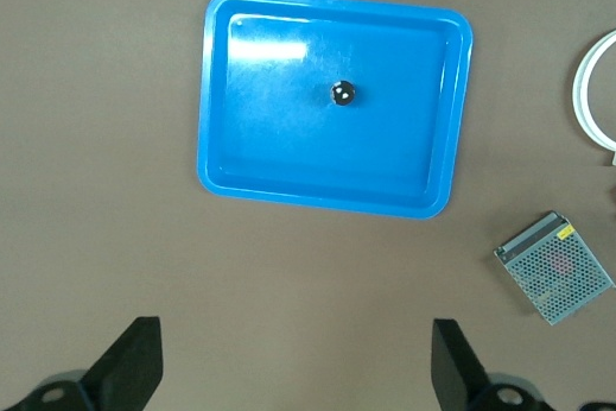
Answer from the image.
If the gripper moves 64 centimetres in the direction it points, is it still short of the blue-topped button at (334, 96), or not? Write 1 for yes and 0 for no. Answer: 0
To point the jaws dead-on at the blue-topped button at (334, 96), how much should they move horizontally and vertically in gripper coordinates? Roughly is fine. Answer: It's 0.02 metres to the right and 0.12 metres up.
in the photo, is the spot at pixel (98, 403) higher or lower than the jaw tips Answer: In the photo, the spot at pixel (98, 403) appears lower than the jaw tips.
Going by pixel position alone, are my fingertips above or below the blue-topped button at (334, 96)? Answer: In the photo, the fingertips are below the blue-topped button at (334, 96).
